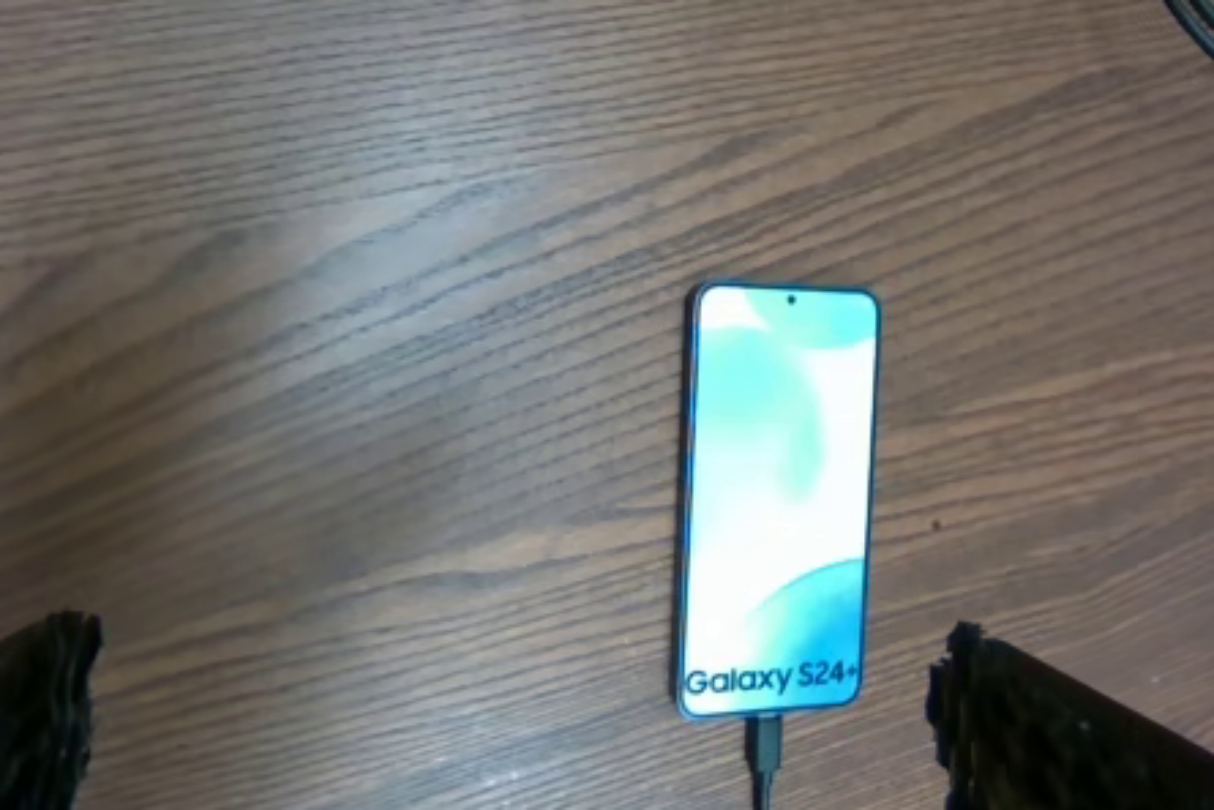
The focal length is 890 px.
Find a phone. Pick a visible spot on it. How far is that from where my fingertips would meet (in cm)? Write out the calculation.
Where the fingertips would meet: at (520, 675), depth ≈ 9.5 cm
Phone: at (784, 342), depth ≈ 32.1 cm
Ahead = object depth - fingertip depth = 32.1 - 9.5 = 22.6 cm
Right of the fingertips ≈ 9.3 cm
Down from the fingertips ≈ -4.1 cm
Straight-line distance = sqrt(ahead^2 + right^2 + down^2) = sqrt(22.6^2 + 9.3^2 + (-4.1)^2) = 24.8 cm
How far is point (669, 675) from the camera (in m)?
0.325
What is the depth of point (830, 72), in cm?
33.1
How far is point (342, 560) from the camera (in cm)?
29.3
